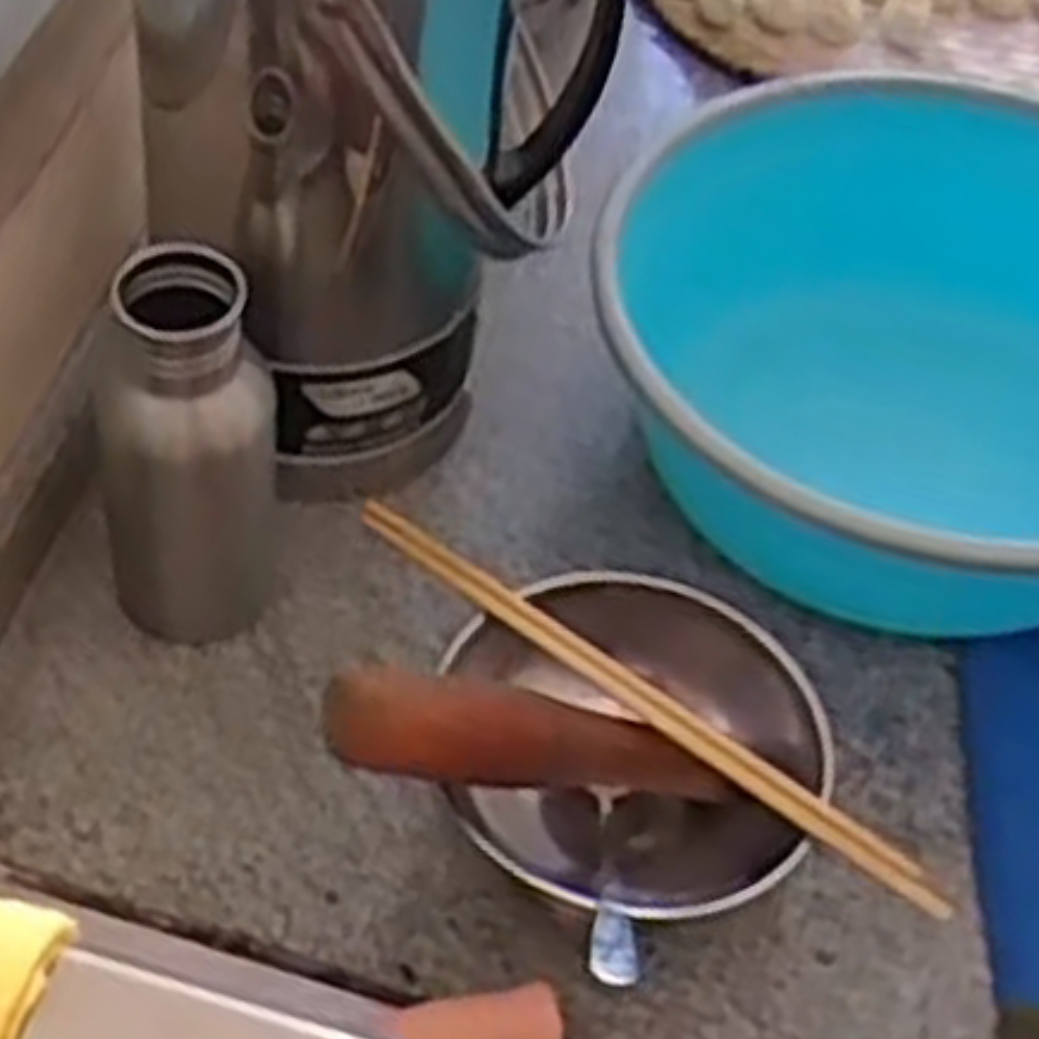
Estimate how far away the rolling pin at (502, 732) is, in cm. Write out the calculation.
Edges: (323, 732), (727, 784)
Actual span ≈ 14.6 cm
Span in the image = sqrt((727 - 323)^2 + (784 - 732)^2) = 407 px
Focal length ≈ 1780 px
Depth = focal length * actual span / span in the image = 1780 * 14.6 / 407 = 63.9 cm
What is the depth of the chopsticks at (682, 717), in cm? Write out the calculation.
Edges: (363, 510), (955, 913)
Actual span ≈ 26.6 cm
Span in the image = sqrt((955 - 363)^2 + (913 - 510)^2) = 716 px
Depth = focal length * actual span / span in the image = 1780 * 26.6 / 716 = 66.1 cm
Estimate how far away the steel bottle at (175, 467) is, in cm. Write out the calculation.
Edges: (185, 243), (185, 646)
Actual span ≈ 16.2 cm
Span in the image = 646 - 243 = 403 px
Depth = focal length * actual span / span in the image = 1780 * 16.2 / 403 = 71.6 cm
